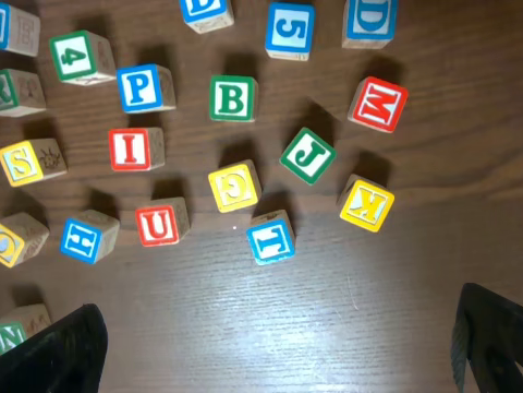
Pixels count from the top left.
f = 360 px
Operator: Quick check: width of the yellow block at (371, 200)? Give it in centimeters.
Robot: 3.0
Operator: Quick check: width of the green-faced cube at (307, 158)? Give it in centimeters.
Robot: 3.1
Operator: Give the depth of the yellow block at (371, 200) relative to the camera. Give it in centimeters.
Robot: 25.0
